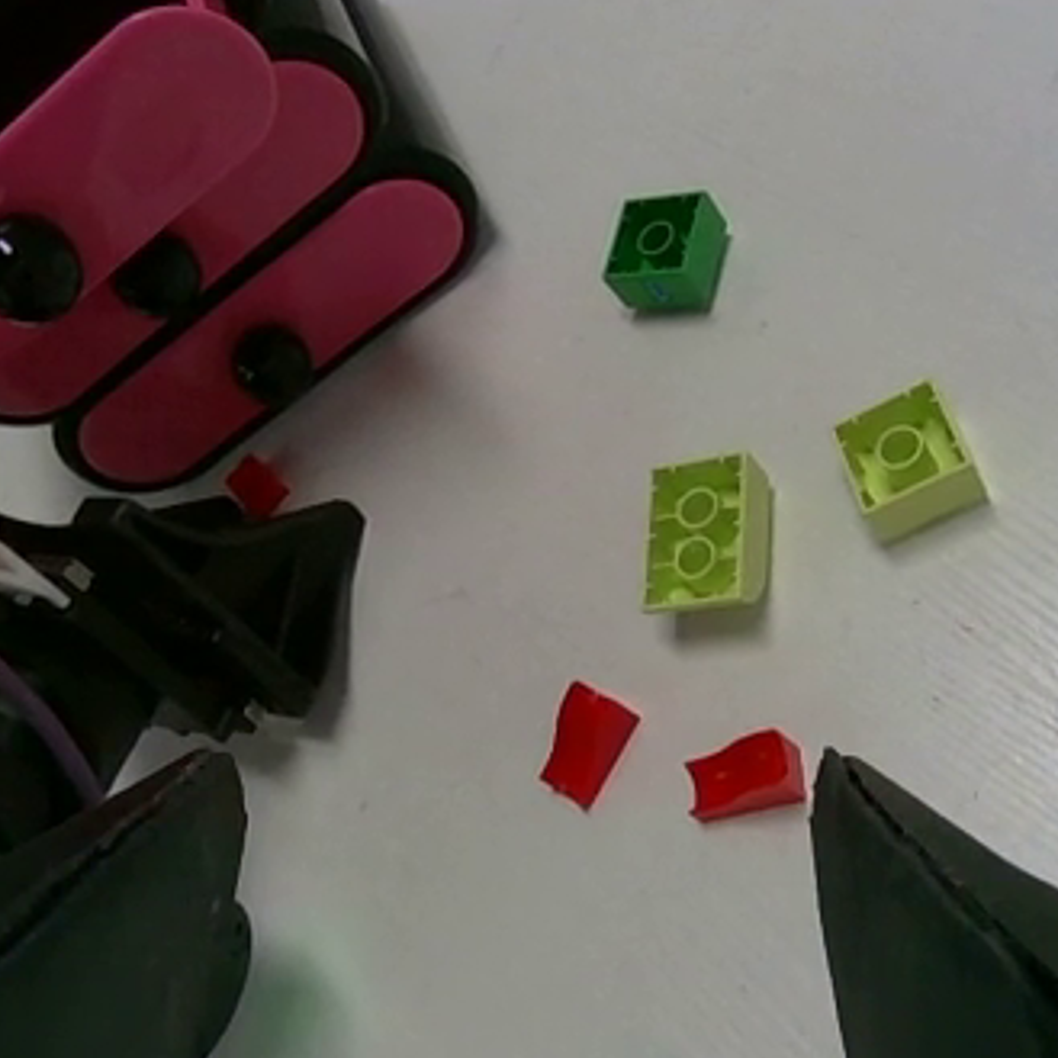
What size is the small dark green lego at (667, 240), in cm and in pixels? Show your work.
Actual size ~ 3.8 cm
Endpoints: (667, 197), (667, 310)
Size in the image = 310 - 197 = 113 px
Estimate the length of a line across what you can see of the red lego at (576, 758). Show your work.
Actual size ~ 3.3 cm
Endpoints: (559, 793), (606, 698)
Size in the image = sqrt((606 - 559)**2 + (793 - 698)**2) = 106 px
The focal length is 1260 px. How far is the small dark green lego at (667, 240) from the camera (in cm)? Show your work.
Depth = focal length * actual size / size in the image = 1260 * 3.8 / 113 = 42.4 cm
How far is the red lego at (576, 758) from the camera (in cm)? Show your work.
Depth = focal length * actual size / size in the image = 1260 * 3.3 / 106 = 39.2 cm
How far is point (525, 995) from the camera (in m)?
0.369
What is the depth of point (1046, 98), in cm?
38.8
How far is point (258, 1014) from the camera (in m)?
0.415
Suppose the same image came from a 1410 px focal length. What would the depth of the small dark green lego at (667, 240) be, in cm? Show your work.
Depth = focal length * actual size / size in the image = 1410 * 3.8 / 113 = 47.4 cm
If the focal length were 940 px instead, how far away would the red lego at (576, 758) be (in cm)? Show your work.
Depth = focal length * actual size / size in the image = 940 * 3.3 / 106 = 29.3 cm
